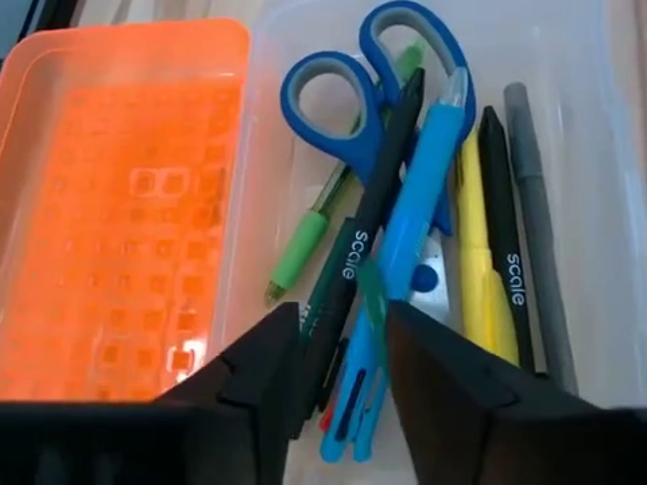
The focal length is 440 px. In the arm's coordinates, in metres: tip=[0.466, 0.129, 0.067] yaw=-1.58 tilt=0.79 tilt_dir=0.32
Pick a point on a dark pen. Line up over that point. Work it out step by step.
Dark pen: at (361, 231)
Where the gripper would land: (378, 351)
Error right in the picture ≈ -0.001 m
Error up in the picture ≈ 0.042 m
Picture right, in the arm's axes = (cos(yaw), sin(yaw)) = (cos(-1.58), sin(-1.58)) = (-0.009, -1.000)
Picture up, in the arm's axes = (-sin(yaw), cos(yaw)) = (1.000, -0.009)
Move = error right × picture right + error up × picture up = -0.001 × (-0.009, -1.000) + 0.042 × (1.000, -0.009) = (0.042, 0.001) m
Target = tip + move = (0.466, 0.129) + (0.042, 0.001) = (0.508, 0.130) m
Length of the move = √(0.042² + 0.001²) = 0.042 m
Already lined up (within 0.02 m)? 0.042 ≥ 0.02, so no
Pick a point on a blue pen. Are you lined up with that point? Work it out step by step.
Blue pen: at (422, 202)
Where the gripper would land: (378, 351)
Error right in the picture ≈ 0.022 m
Error up in the picture ≈ 0.048 m
Picture right, in the arm's axes = (cos(yaw), sin(yaw)) = (cos(-1.58), sin(-1.58)) = (-0.009, -1.000)
Picture up, in the arm's axes = (-sin(yaw), cos(yaw)) = (1.000, -0.009)
Move = error right × picture right + error up × picture up = 0.022 × (-0.009, -1.000) + 0.048 × (1.000, -0.009) = (0.048, -0.022) m
Target = tip + move = (0.466, 0.129) + (0.048, -0.022) = (0.514, 0.107) m
Length of the move = √(0.048² + (-0.022)²) = 0.053 m
Lined up (within 0.02 m)? 0.053 ≥ 0.02, so no
